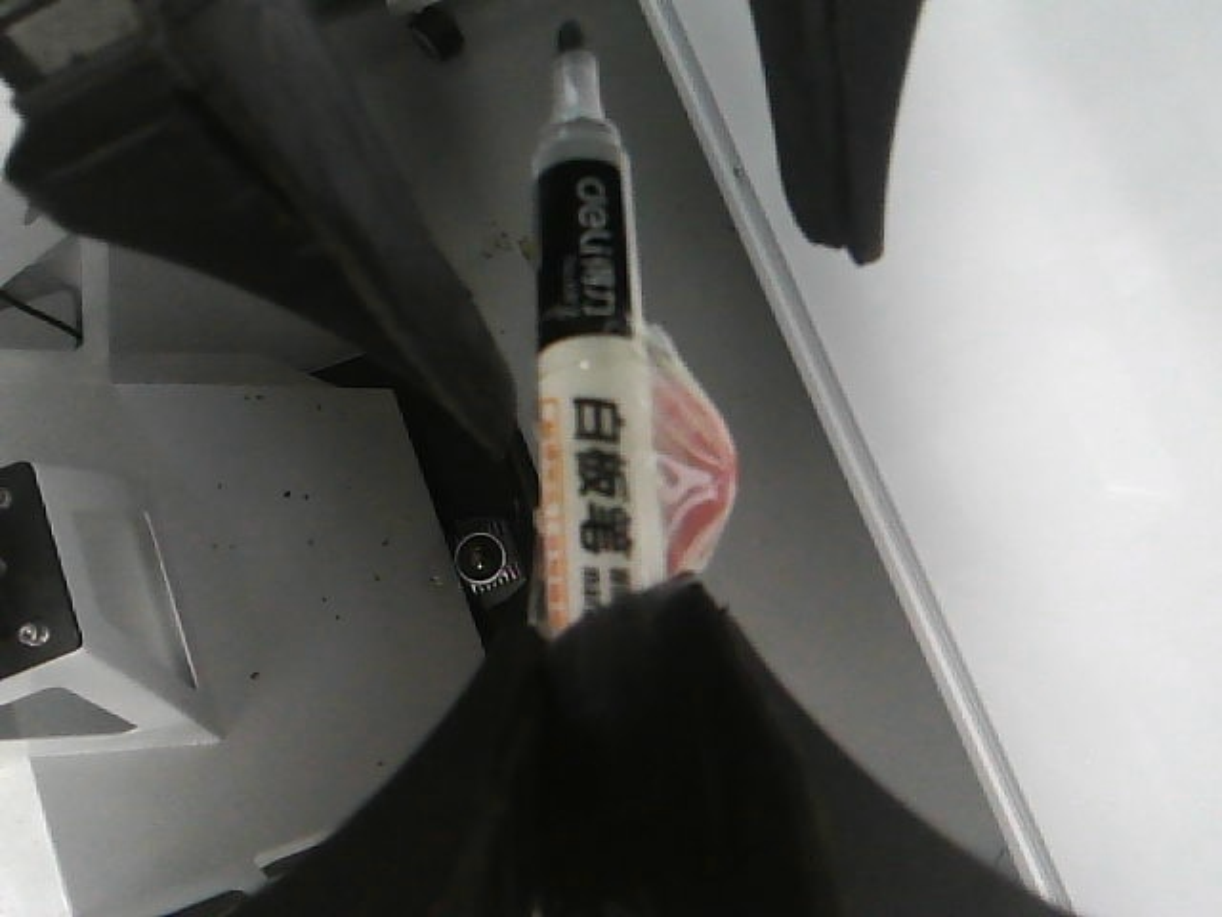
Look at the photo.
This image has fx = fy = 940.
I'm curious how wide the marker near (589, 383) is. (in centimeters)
That'd be about 1.6 centimeters.
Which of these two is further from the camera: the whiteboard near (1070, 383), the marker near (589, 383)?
Probably the whiteboard.
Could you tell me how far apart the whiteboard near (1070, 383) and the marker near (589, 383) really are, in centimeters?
About 25.6 centimeters, straight-line.
